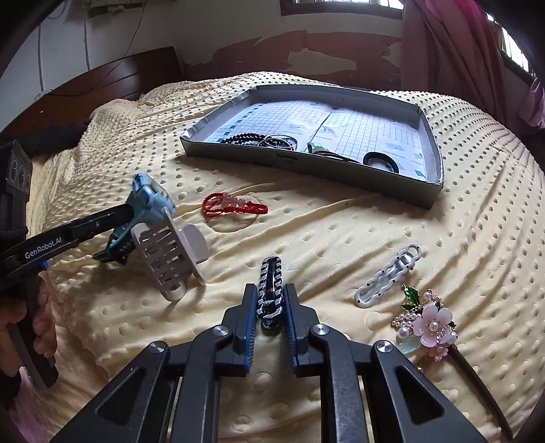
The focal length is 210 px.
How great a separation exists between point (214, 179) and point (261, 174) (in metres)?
0.053

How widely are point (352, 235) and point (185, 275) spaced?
12.1cm

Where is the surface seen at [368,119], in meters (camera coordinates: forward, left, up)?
(0.279, -0.165, 0.195)

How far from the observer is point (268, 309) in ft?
0.344

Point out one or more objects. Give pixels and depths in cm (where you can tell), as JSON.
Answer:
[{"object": "black braided hair clip", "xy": [271, 279], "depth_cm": 12.4}, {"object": "black bead bracelet", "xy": [245, 138]}, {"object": "red bracelet", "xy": [235, 206]}, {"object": "grey tray", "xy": [307, 167], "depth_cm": 20.3}, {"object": "white chain-shaped clip", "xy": [388, 274]}, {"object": "pink flower hairpin", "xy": [429, 324], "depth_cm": 8.4}]

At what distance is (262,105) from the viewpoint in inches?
14.14

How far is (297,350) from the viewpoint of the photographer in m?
0.068

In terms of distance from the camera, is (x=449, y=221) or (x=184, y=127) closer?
(x=449, y=221)

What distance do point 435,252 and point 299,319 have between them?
0.119m

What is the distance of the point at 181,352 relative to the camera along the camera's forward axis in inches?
2.60

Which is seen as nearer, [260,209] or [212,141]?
[260,209]

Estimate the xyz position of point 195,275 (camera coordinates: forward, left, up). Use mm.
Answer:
(135, 50, -26)

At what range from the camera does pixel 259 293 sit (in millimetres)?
116

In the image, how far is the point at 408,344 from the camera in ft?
0.284

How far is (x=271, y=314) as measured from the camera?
0.102m

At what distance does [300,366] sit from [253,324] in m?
0.033

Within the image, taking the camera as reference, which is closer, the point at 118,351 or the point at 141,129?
the point at 118,351

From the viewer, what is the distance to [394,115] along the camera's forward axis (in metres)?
0.278
